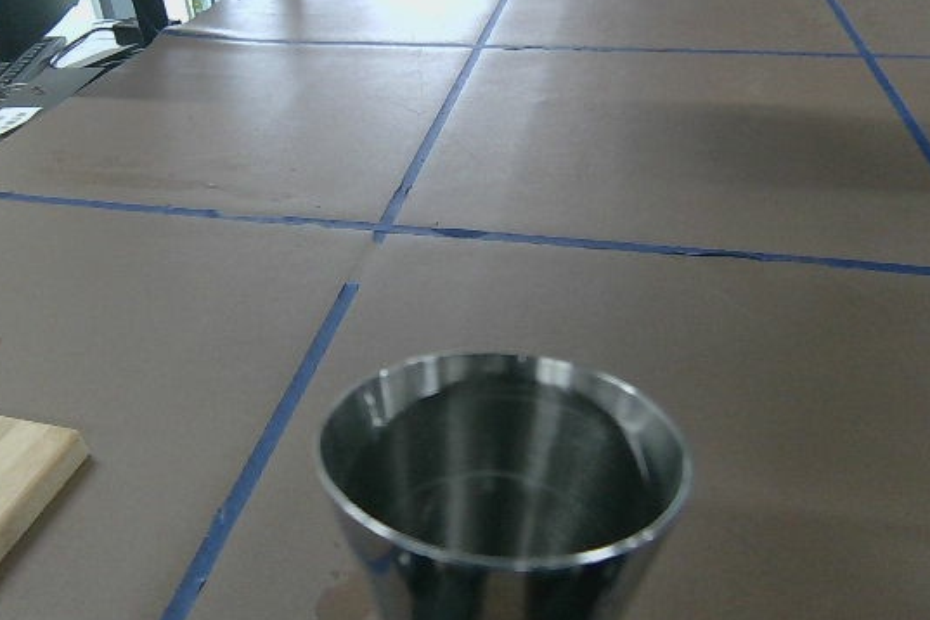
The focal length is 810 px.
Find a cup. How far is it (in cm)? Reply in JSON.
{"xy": [508, 490], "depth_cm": 12.3}
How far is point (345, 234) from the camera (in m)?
0.58
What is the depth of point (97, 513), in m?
0.38
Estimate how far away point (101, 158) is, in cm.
71.0
